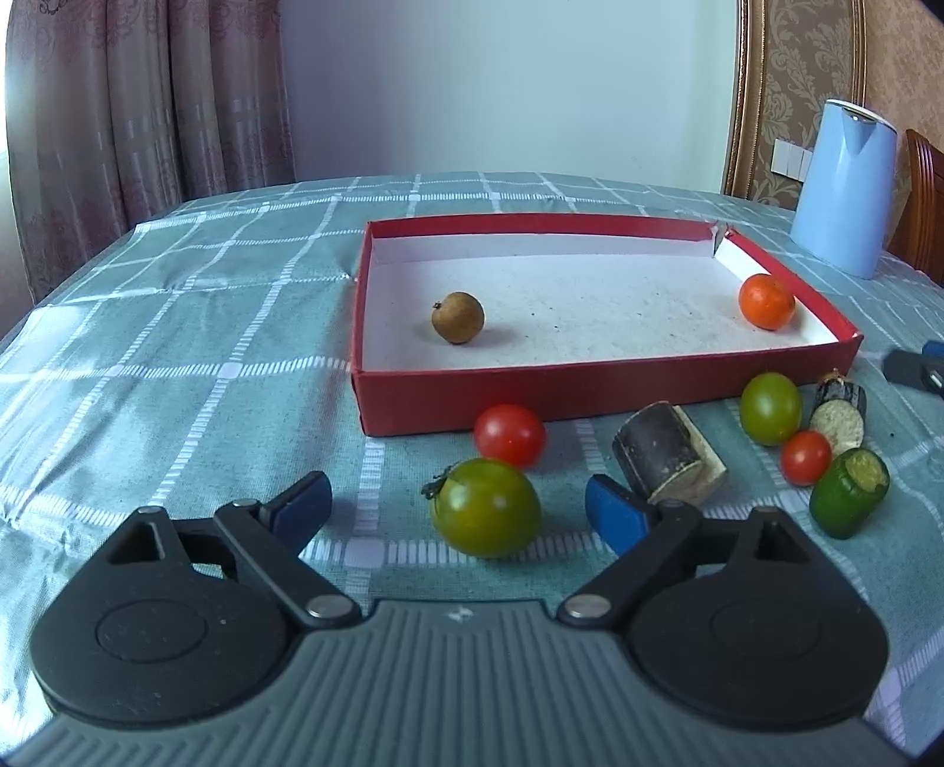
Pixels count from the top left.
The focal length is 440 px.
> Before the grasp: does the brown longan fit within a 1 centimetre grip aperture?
nope
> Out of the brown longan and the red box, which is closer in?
the red box
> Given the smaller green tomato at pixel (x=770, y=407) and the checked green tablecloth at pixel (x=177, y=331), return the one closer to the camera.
the smaller green tomato
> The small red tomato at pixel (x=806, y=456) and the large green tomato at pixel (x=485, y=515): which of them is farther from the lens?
the small red tomato
